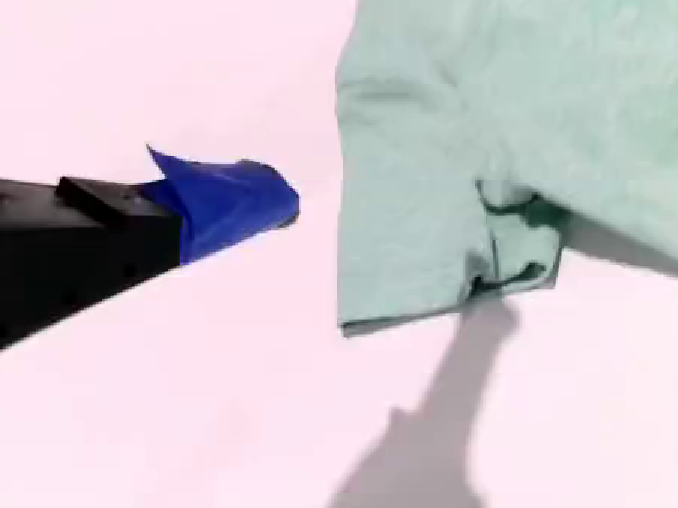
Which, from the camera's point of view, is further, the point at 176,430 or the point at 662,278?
the point at 176,430

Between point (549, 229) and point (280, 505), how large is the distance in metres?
0.108

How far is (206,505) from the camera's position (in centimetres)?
19.6

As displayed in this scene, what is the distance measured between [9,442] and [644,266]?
9.29 inches

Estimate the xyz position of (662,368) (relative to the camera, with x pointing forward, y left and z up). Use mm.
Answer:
(139, -68, -26)

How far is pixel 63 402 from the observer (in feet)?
0.820

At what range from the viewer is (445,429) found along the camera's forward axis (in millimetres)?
162

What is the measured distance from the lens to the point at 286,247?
21.6 centimetres

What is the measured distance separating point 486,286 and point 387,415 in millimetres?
45

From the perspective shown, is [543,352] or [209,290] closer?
[543,352]

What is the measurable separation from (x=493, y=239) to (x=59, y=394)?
18.0cm

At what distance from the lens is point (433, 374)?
0.555ft

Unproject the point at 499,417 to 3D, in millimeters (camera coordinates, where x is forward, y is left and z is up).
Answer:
(156, -38, -42)

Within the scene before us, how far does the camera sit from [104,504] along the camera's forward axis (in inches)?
8.65

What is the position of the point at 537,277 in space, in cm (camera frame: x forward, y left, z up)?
(16.1, -4.9, -0.6)

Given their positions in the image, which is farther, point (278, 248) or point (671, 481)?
point (278, 248)

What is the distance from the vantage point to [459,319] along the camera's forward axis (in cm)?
17.0

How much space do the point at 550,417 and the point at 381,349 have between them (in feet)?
0.161

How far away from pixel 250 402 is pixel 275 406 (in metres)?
0.010

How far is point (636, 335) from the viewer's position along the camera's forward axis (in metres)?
0.145

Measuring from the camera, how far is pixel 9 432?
26.1 centimetres
